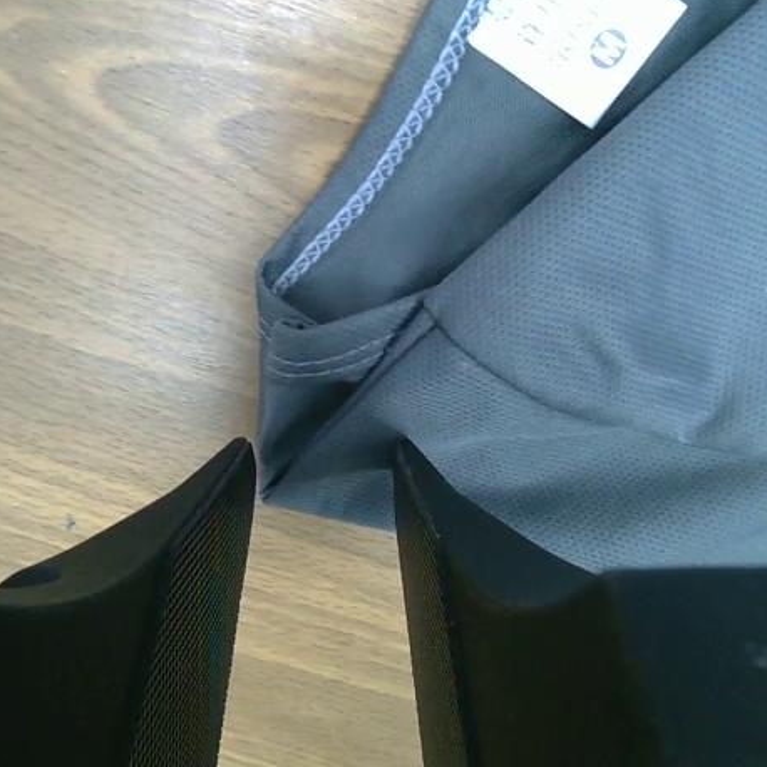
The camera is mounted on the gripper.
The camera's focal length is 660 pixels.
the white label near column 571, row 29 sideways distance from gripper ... right: 49 millimetres
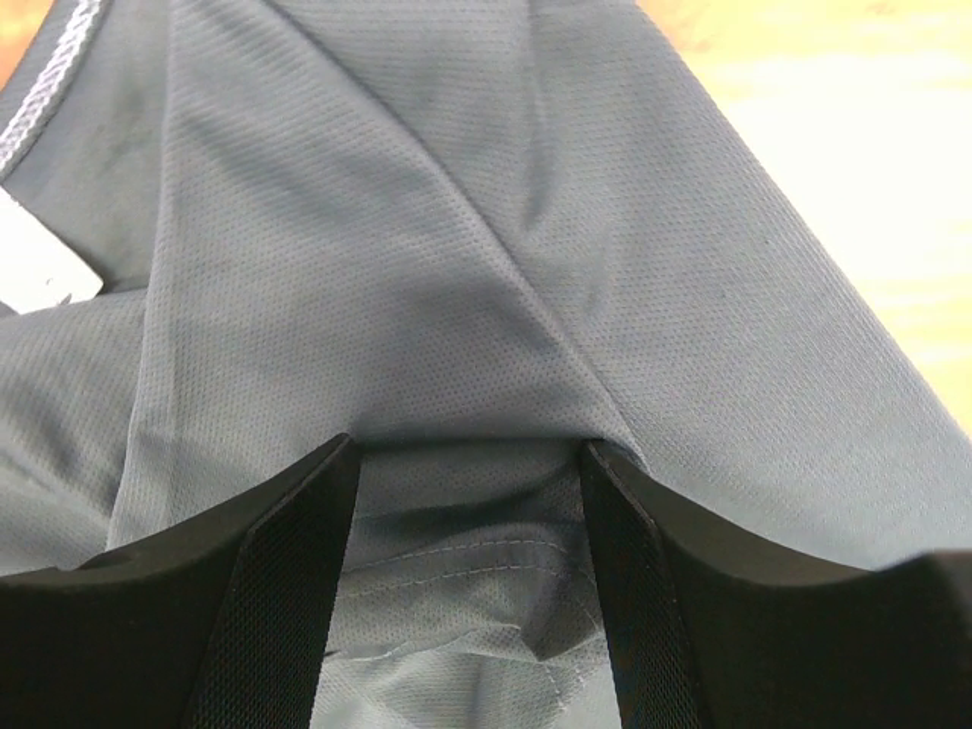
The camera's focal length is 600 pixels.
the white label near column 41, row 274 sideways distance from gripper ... left: 99 millimetres
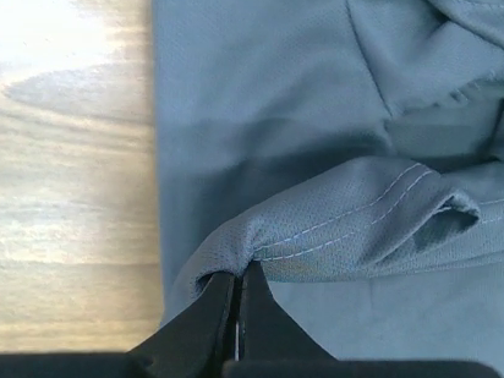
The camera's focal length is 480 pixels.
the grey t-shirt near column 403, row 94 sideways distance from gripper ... right: 61 millimetres
